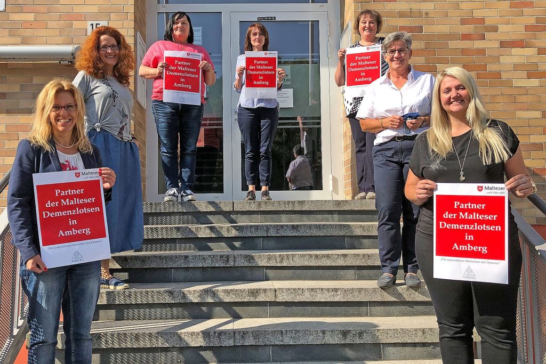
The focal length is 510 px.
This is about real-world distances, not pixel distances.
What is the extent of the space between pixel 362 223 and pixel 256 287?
1533 mm

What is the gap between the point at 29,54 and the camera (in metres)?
5.61

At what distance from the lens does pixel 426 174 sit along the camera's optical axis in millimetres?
2492

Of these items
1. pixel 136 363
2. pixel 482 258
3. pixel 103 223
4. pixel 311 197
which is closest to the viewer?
pixel 482 258

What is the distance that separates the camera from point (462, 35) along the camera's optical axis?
5.96m

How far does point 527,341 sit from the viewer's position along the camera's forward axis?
328 centimetres

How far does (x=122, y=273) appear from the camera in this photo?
4.16 metres

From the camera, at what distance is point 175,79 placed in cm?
477

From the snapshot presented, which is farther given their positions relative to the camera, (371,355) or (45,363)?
(371,355)

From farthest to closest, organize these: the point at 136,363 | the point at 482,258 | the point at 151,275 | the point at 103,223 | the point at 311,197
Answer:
the point at 311,197, the point at 151,275, the point at 136,363, the point at 103,223, the point at 482,258

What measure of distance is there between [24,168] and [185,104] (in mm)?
2491

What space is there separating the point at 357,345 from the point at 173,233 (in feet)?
6.59

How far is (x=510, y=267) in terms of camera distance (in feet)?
7.50

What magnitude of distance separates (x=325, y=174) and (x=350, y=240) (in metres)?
2.17

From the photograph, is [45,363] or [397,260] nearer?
[45,363]

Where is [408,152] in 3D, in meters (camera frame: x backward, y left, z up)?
(-3.62, -0.96, 0.21)

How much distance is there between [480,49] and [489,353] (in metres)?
4.56

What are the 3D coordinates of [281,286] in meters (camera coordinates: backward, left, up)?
(-3.80, -0.07, -0.78)

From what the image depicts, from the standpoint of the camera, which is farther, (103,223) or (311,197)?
(311,197)

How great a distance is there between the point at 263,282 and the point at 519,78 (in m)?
3.98

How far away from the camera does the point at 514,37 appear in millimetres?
5934

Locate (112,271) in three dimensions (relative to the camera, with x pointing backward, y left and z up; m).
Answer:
(-4.14, 1.30, -0.73)

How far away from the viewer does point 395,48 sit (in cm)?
370
